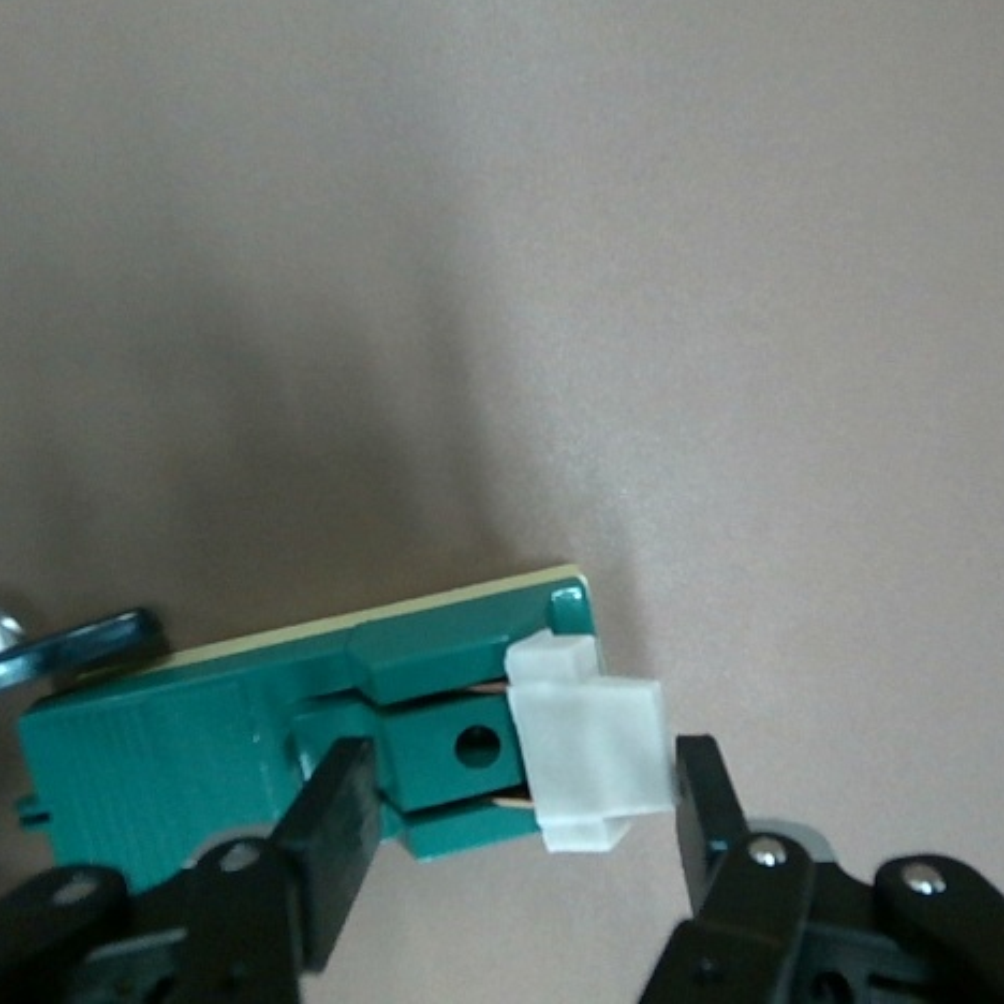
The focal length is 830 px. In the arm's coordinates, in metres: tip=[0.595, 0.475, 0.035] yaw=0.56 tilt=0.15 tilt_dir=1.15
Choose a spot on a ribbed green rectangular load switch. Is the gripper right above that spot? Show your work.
Ribbed green rectangular load switch: at (155, 762)
Spot straight below the gripper: (519, 794)
Gap right in the picture ≈ -0.074 m
Gap up in the picture ≈ 0.005 m
Picture right, in the arm's axes = (cos(yaw), sin(yaw)) = (cos(0.56), sin(0.56)) = (0.847, 0.531)
Picture up, in the arm's axes = (-sin(yaw), cos(yaw)) = (-0.531, 0.847)
Move = gap right × picture right + gap up × picture up = -0.074 × (0.847, 0.531) + 0.005 × (-0.531, 0.847) = (-0.065, -0.035) m
Target = tip + move = (0.595, 0.475) + (-0.065, -0.035) = (0.530, 0.440) m
Length of the move = √((-0.065)² + (-0.035)²) = 0.074 m
Lined up (within 0.02 m)? 0.074 ≥ 0.02, so no
